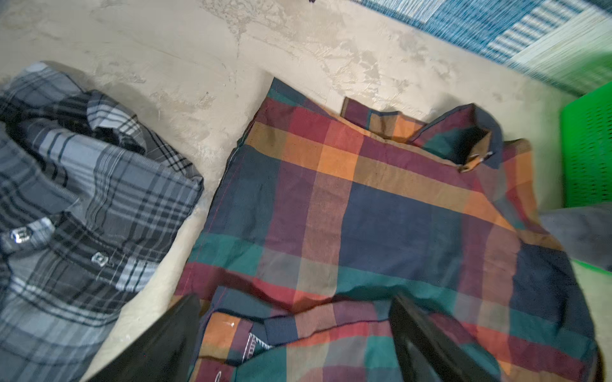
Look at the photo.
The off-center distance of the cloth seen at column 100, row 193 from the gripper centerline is 17.0 cm left.
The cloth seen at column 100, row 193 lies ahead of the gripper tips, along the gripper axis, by 10.9 cm.
